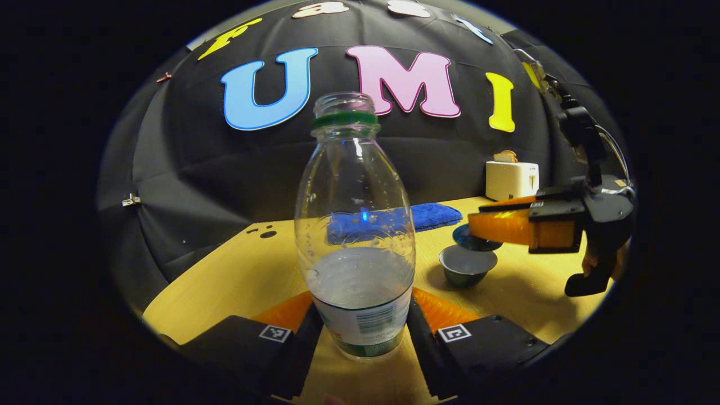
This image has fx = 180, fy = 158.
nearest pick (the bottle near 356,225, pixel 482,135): The bottle near 356,225
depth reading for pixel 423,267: 26 centimetres
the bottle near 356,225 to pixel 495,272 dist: 27 centimetres
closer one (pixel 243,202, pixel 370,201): Pixel 370,201
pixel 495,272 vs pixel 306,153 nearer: Pixel 495,272
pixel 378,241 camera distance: 7 centimetres
